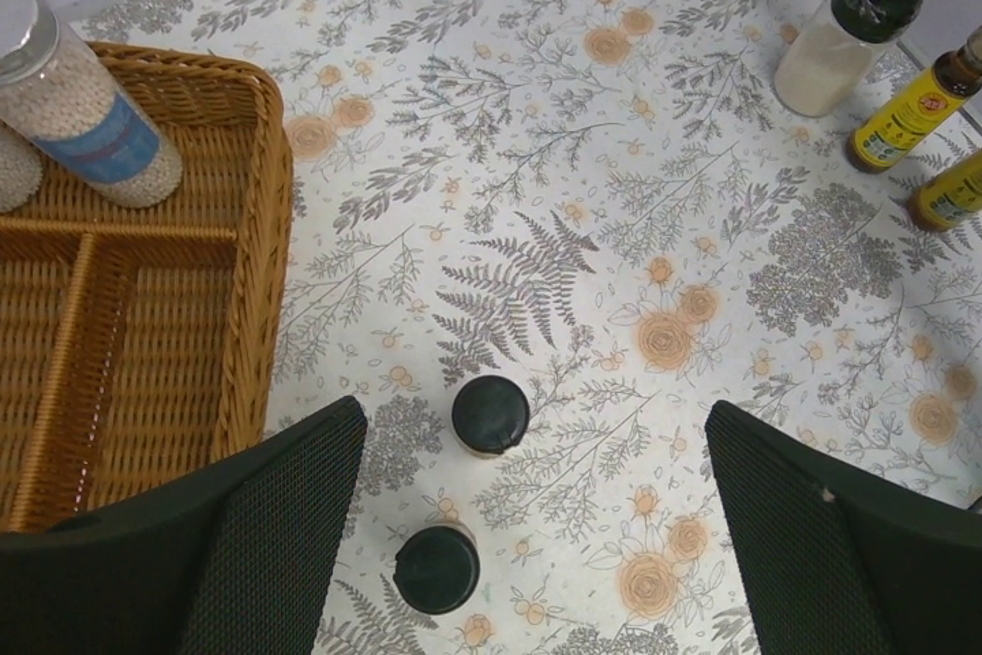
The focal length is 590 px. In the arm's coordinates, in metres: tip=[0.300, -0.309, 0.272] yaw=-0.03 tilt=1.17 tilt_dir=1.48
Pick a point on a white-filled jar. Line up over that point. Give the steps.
White-filled jar: pixel (38, 78)
Spot straight below the gripper: (488, 471)
Gap right in the image: about -0.235 m
Gap up in the image: about 0.180 m
Image right, in the arm's axes = (cos(yaw), sin(yaw)) = (cos(-0.03), sin(-0.03)) = (1.000, -0.030)
Image up, in the arm's axes = (-sin(yaw), cos(yaw)) = (0.030, 1.000)
Move = gap right * image right + gap up * image up = -0.235 * (1.000, -0.030) + 0.180 * (0.030, 1.000) = (-0.230, 0.187) m
New position = tip + move = (0.300, -0.309) + (-0.230, 0.187) = (0.070, -0.122) m
Length of the move = sqrt((-0.230)^2 + 0.187^2) = 0.296 m
Lined up before the move (within 0.02 m)? 0.296 >= 0.02, so no
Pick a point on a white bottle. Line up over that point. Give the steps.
White bottle: pixel (850, 33)
Spot straight below the gripper: (488, 471)
Gap right in the image: about 0.252 m
Gap up in the image: about 0.311 m
Image right, in the arm's axes = (cos(yaw), sin(yaw)) = (cos(-0.03), sin(-0.03)) = (1.000, -0.030)
Image up, in the arm's axes = (-sin(yaw), cos(yaw)) = (0.030, 1.000)
Move = gap right * image right + gap up * image up = 0.252 * (1.000, -0.030) + 0.311 * (0.030, 1.000) = (0.261, 0.303) m
New position = tip + move = (0.300, -0.309) + (0.261, 0.303) = (0.561, -0.006) m
Length of the move = sqrt(0.261^2 + 0.303^2) = 0.400 m
Lined up before the move (within 0.02 m)? 0.400 >= 0.02, so no
